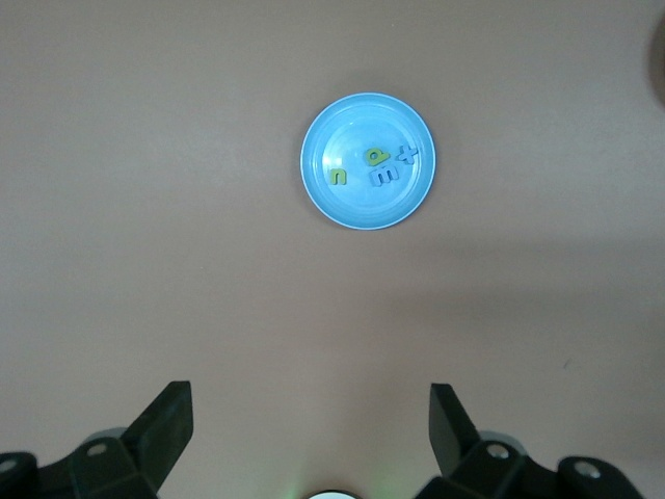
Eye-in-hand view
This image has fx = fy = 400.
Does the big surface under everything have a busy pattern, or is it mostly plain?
Mostly plain, with soft shadows
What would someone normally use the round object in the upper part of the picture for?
It looks like a plate or shallow dish, normally used for holding or serving food.
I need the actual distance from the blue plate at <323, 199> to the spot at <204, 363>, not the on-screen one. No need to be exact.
~34 cm
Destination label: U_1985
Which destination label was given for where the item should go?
U_1985
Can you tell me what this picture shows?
A blue round plate holding four small green and blue letter shapes sits on a plain greyish-beige surface, with two black gripper fingers at the bottom edge.
